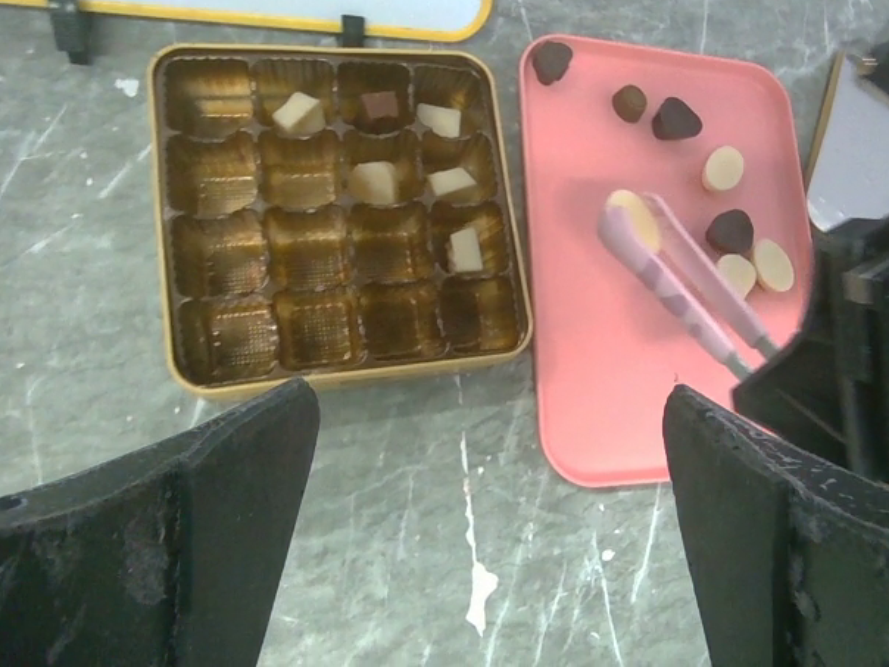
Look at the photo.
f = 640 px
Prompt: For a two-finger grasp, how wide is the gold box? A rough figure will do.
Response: Probably around 7 inches.

